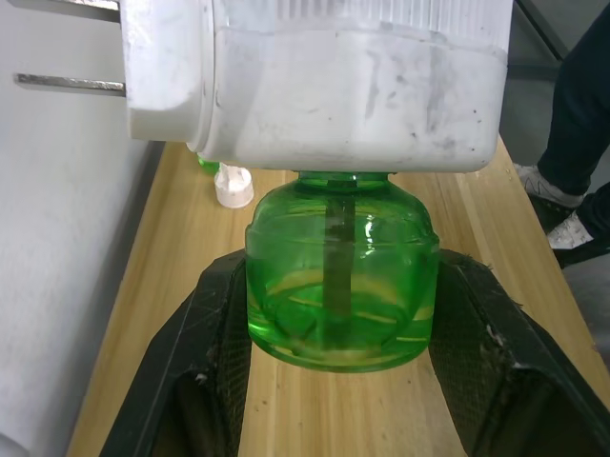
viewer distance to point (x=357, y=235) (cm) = 7
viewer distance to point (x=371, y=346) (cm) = 7
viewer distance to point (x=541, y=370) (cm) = 6
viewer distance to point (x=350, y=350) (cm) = 7
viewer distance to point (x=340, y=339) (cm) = 7
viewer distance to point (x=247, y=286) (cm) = 8
